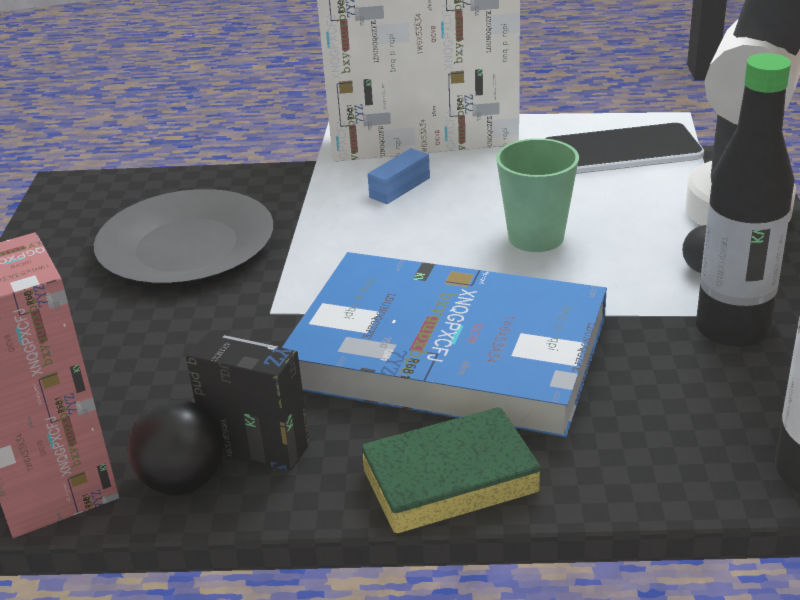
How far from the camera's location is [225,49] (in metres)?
3.548

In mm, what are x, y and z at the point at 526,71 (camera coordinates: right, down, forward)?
(360, -650, 3292)

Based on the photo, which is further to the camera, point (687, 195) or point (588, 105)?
point (588, 105)

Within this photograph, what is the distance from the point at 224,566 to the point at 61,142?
248.1 cm

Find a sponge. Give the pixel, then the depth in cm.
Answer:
[450, 469], 79.3 cm

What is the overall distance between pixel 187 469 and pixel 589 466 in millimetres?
282

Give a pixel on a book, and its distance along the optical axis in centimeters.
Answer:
(451, 340), 90.4 centimeters

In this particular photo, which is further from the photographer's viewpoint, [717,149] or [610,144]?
[610,144]

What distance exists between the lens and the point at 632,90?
315.0cm

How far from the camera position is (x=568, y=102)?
122.43 inches

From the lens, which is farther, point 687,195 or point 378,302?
point 687,195

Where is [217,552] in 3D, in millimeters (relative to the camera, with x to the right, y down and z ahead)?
(-124, 172, 788)

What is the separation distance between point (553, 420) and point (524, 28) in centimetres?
287.7

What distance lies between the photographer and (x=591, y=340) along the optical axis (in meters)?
0.924

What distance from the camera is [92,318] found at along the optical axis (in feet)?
3.321

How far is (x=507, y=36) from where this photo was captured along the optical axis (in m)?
1.168

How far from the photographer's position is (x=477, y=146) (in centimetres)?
123.5

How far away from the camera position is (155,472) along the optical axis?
30.97 inches

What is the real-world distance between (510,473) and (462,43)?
0.536 m
